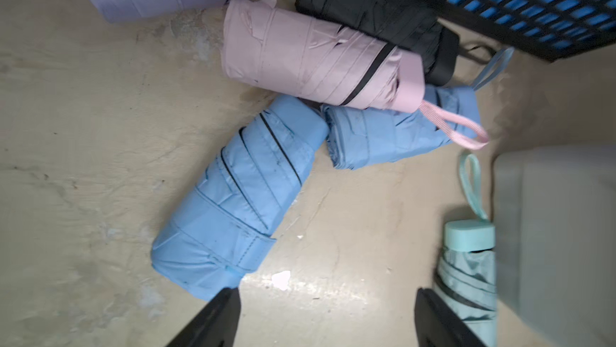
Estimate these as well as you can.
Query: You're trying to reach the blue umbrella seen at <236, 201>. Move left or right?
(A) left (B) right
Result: (A) left
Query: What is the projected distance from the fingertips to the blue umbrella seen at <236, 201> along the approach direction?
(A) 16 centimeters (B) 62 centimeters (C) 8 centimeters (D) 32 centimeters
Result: (C) 8 centimeters
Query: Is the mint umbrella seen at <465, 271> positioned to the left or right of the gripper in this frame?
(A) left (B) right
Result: (B) right
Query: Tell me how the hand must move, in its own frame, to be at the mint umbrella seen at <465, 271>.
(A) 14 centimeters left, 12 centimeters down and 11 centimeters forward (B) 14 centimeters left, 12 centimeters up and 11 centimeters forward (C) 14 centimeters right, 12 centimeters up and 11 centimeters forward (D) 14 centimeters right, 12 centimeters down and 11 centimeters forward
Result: (D) 14 centimeters right, 12 centimeters down and 11 centimeters forward
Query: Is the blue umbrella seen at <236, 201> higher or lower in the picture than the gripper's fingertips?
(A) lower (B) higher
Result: (B) higher
